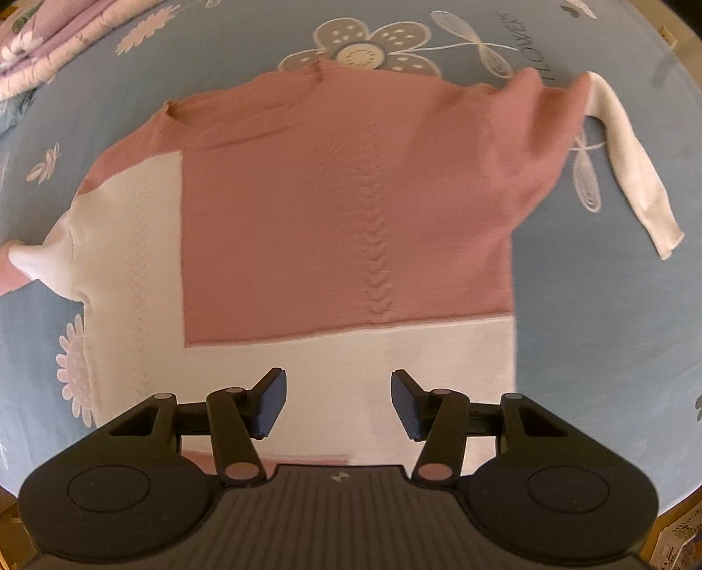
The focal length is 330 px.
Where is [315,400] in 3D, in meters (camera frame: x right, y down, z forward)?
(-0.024, 0.079, 0.252)

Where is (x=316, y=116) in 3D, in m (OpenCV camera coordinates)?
(-0.027, -0.181, 0.280)

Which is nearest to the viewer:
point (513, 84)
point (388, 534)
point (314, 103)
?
point (388, 534)

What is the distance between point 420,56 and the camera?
27.8 cm

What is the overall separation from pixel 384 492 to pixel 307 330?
0.685 feet

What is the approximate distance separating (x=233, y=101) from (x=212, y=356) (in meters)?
0.271

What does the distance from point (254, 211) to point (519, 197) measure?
0.757 feet

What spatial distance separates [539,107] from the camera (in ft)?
0.729

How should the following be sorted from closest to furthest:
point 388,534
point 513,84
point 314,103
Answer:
point 388,534 < point 513,84 < point 314,103

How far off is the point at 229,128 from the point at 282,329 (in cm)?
21.5

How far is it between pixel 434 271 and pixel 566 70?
332mm

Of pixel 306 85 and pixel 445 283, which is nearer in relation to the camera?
pixel 445 283

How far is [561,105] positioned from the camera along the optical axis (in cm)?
21.1

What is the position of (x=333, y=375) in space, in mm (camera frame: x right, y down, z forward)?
(-9, 57, 252)

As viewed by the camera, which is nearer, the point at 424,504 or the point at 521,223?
the point at 424,504

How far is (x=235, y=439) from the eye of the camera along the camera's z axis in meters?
0.070

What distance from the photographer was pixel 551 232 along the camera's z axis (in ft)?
0.799

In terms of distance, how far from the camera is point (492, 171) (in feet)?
0.770

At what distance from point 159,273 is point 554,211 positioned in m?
0.379

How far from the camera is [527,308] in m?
0.241

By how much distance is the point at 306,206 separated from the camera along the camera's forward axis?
0.883 ft

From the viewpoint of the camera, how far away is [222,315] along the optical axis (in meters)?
0.268

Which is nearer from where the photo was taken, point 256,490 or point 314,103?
point 256,490
